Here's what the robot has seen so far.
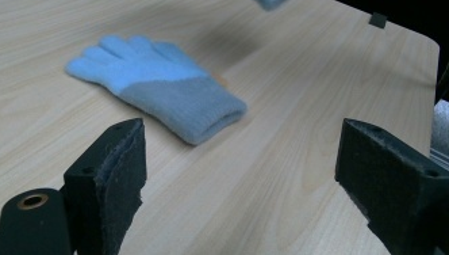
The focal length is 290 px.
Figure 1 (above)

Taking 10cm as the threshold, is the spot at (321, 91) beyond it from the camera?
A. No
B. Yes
B. Yes
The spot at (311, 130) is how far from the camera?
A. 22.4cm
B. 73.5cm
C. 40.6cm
A. 22.4cm
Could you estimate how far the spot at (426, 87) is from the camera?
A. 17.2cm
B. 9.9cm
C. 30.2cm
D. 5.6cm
C. 30.2cm
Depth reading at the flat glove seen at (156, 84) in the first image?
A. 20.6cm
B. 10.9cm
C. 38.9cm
A. 20.6cm
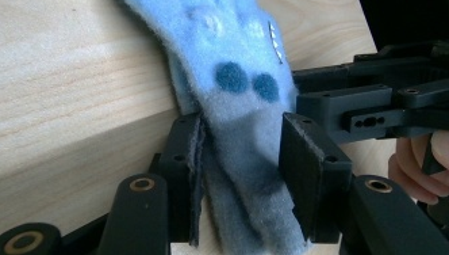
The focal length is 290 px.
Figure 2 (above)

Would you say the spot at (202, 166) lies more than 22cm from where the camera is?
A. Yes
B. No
B. No
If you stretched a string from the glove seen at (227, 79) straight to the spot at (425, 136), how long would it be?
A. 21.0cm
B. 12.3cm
B. 12.3cm
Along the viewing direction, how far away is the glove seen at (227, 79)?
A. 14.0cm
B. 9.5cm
B. 9.5cm
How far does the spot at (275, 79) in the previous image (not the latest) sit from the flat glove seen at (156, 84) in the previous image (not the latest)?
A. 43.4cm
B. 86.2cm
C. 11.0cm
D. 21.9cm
C. 11.0cm
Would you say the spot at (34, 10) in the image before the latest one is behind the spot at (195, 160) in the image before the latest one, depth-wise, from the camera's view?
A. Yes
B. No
A. Yes
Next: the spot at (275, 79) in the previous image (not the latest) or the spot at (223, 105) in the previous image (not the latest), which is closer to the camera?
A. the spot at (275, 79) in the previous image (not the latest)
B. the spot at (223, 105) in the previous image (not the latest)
B. the spot at (223, 105) in the previous image (not the latest)
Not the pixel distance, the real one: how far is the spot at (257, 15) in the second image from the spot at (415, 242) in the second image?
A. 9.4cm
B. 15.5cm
A. 9.4cm
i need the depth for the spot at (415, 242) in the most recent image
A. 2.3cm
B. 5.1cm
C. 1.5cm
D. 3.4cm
B. 5.1cm
